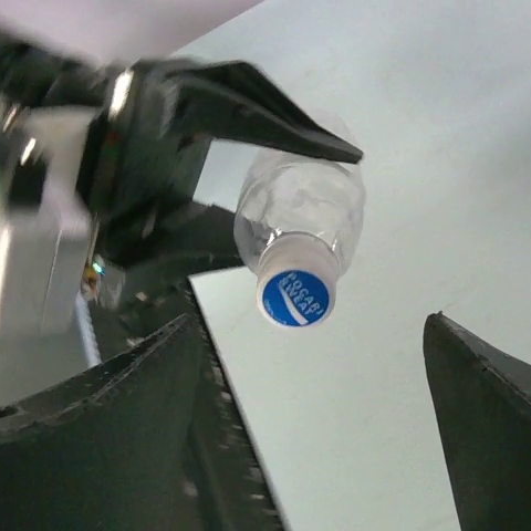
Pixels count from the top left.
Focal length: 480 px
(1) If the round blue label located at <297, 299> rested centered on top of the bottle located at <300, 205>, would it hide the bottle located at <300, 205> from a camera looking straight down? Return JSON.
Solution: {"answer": "no"}
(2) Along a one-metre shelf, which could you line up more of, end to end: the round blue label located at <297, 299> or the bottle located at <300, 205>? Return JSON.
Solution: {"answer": "the round blue label"}
